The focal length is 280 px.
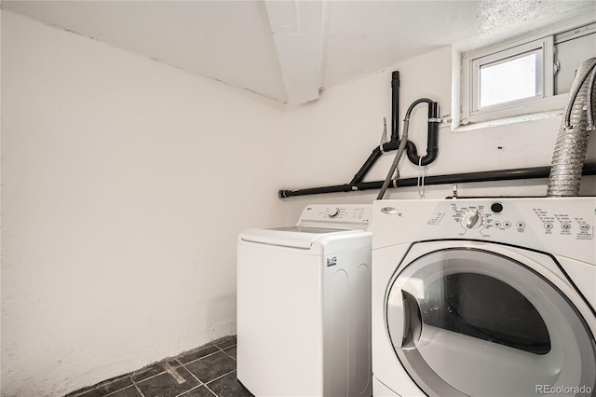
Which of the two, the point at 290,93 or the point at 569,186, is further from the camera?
the point at 290,93

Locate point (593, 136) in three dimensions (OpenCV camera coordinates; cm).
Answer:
(127, -27, 119)

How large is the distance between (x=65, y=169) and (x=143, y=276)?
689 millimetres

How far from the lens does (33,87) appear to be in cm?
129

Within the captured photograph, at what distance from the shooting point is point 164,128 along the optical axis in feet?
5.56

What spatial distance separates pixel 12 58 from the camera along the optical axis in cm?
125

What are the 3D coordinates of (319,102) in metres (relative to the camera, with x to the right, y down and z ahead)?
(0.17, -0.76, 2.17)

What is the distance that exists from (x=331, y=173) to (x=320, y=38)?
93cm

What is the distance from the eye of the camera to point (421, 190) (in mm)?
1635

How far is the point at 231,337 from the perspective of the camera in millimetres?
1967

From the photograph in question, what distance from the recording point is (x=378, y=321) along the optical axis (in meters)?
1.01

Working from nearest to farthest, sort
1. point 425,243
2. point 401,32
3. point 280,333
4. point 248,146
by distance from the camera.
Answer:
point 425,243, point 280,333, point 401,32, point 248,146

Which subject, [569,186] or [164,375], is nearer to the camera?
[569,186]

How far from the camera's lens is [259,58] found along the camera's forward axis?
1689 mm

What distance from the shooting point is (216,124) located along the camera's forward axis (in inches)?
76.3

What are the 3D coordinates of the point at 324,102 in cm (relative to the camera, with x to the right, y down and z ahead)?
(21, -74, 214)

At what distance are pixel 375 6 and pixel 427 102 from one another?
61 cm

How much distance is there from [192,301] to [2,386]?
855 mm

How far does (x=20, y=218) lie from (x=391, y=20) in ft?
6.47

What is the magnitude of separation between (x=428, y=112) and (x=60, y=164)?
1.95m

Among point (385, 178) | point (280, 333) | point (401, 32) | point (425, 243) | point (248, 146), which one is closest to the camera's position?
point (425, 243)

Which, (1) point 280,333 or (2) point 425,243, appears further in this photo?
(1) point 280,333

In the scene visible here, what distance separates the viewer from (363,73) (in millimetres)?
1889
